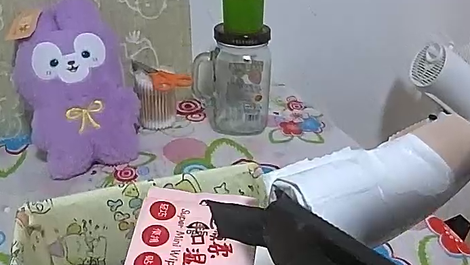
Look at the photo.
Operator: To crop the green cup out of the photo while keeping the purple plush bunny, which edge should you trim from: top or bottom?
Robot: Top.
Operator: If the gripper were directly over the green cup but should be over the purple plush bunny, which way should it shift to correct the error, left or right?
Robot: Left.
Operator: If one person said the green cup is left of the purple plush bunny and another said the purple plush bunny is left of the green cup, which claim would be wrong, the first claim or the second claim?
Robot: The first claim.
